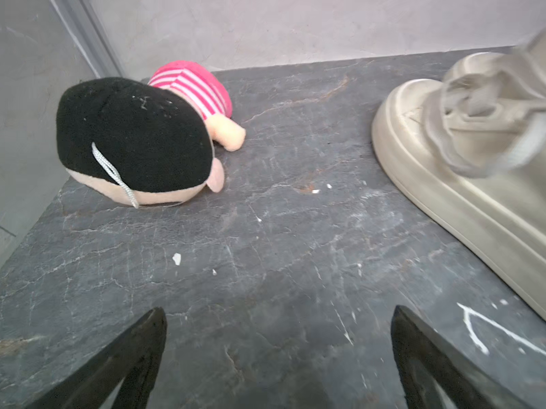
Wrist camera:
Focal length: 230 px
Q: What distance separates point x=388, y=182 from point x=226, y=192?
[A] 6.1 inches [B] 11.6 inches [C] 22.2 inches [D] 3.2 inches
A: [A] 6.1 inches
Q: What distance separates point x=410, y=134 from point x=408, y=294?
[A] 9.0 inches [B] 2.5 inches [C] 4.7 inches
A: [C] 4.7 inches
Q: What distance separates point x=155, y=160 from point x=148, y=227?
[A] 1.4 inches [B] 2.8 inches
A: [B] 2.8 inches
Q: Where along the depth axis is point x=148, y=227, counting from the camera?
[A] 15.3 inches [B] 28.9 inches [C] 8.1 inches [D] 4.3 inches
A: [C] 8.1 inches
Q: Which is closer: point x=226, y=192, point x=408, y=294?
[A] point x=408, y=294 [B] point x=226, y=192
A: [A] point x=408, y=294
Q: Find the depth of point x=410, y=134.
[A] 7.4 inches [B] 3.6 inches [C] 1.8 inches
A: [A] 7.4 inches
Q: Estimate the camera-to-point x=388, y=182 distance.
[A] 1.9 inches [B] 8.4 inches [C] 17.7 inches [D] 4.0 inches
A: [B] 8.4 inches
